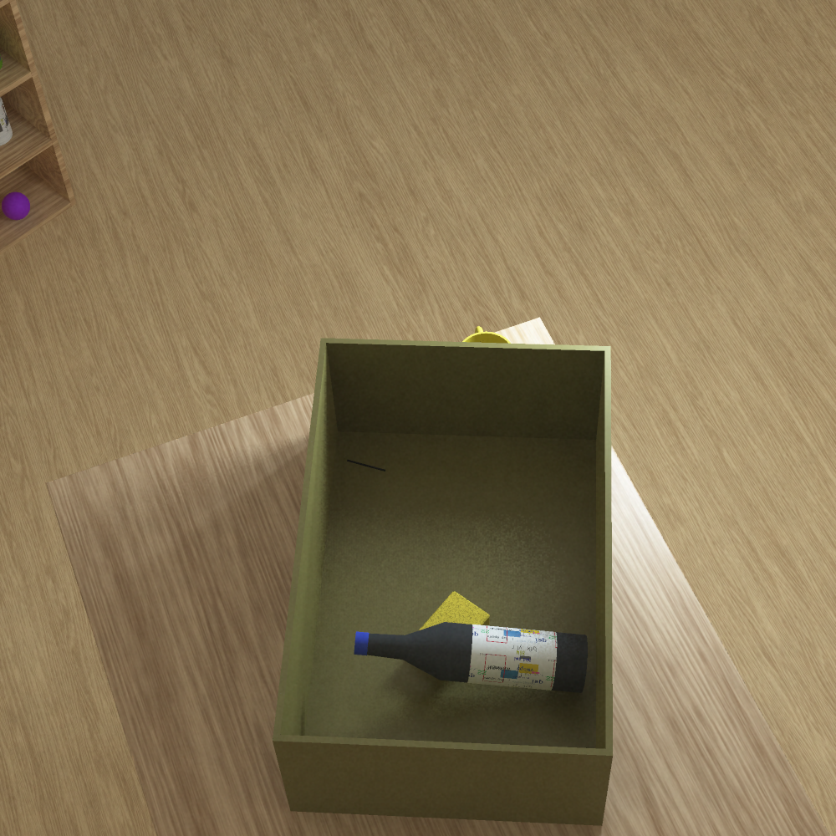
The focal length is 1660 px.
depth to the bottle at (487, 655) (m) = 2.14
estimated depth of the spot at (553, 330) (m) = 3.76
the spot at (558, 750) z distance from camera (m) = 1.95
